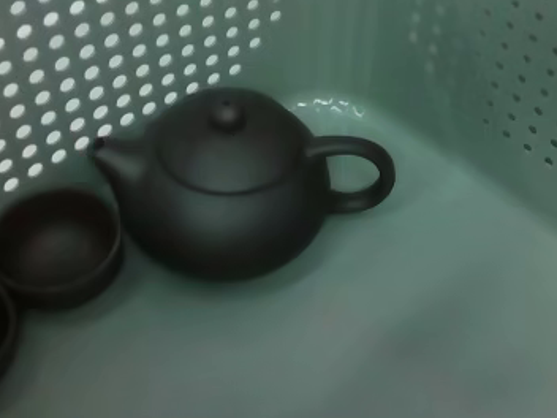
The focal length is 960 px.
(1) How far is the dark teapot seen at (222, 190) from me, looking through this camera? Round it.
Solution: 34 cm.
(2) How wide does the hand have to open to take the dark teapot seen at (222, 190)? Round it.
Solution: 8 cm.
